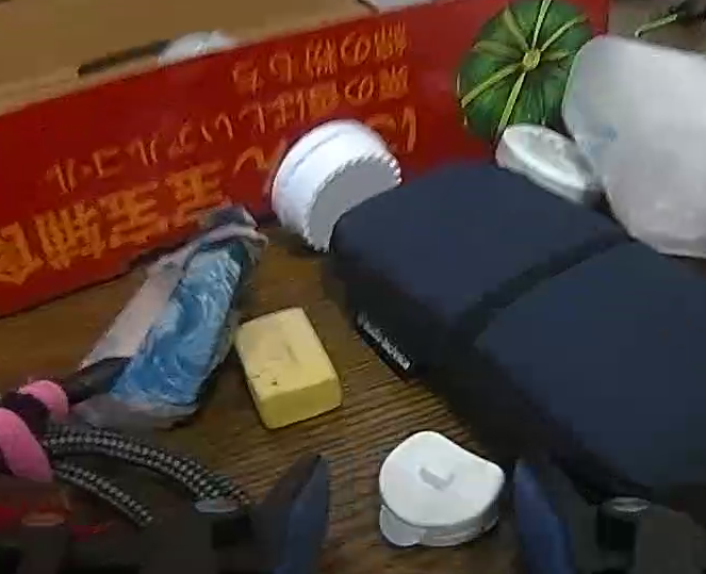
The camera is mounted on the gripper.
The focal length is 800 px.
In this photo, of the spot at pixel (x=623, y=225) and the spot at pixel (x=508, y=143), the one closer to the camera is the spot at pixel (x=623, y=225).
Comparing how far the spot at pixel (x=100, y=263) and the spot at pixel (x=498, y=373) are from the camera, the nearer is the spot at pixel (x=498, y=373).
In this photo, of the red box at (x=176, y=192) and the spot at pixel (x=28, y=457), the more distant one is the red box at (x=176, y=192).
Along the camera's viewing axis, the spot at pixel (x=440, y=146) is 11.1 in out.
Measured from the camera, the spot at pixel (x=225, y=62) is 9.1 in away.
